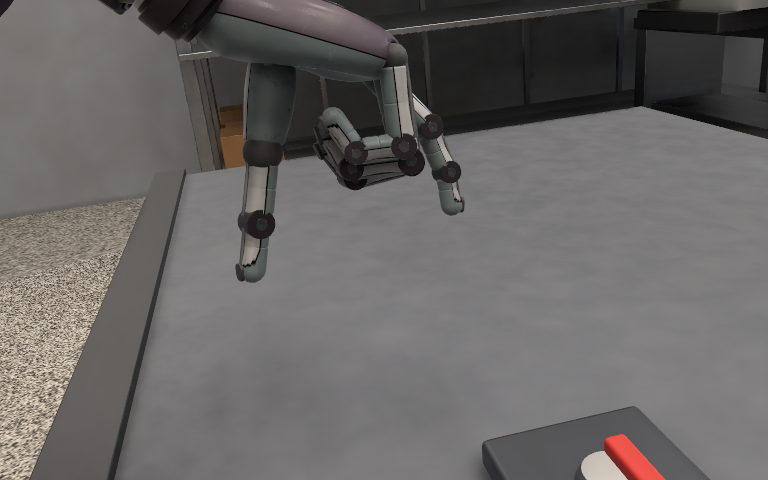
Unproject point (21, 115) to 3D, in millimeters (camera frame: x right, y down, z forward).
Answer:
(-2117, -727, 3896)

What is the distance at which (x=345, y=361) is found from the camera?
617 mm

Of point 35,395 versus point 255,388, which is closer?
point 255,388

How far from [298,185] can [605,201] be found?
0.53 metres

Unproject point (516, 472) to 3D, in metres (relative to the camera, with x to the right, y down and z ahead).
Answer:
(0.085, 0.149, 0.428)

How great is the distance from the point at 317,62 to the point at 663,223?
0.66 meters

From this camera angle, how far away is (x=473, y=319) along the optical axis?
2.189 ft

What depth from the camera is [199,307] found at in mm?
758

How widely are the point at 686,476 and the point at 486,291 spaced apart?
13.15 inches

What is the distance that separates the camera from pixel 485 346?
617 mm

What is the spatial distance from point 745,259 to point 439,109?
3.80 meters

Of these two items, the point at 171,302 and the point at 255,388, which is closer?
the point at 255,388

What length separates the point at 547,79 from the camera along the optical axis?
4521mm

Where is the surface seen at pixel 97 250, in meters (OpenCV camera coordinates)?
(-1.439, 0.053, 3.350)

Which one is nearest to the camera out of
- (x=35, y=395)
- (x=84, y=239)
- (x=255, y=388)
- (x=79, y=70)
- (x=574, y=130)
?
(x=255, y=388)

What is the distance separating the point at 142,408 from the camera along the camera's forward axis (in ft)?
1.90

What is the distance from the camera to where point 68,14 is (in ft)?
12.38

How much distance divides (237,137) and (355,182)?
272.5 centimetres

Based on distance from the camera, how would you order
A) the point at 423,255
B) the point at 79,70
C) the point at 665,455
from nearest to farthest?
the point at 665,455 < the point at 423,255 < the point at 79,70

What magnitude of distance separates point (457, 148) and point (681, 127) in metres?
0.44

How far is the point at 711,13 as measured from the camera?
268.2 cm

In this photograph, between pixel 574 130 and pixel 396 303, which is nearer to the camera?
pixel 396 303

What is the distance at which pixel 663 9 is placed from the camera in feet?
10.02
